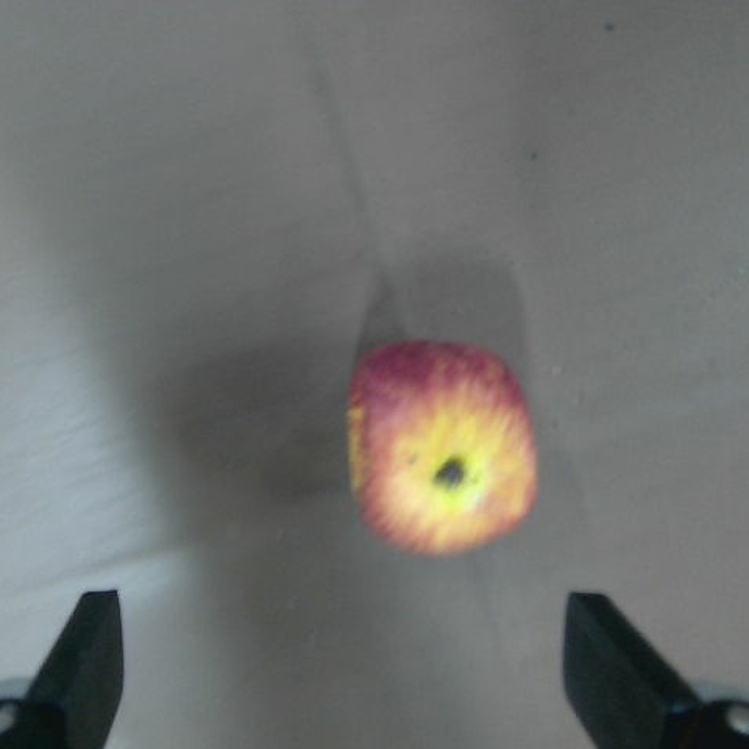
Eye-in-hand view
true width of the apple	2.4 inches
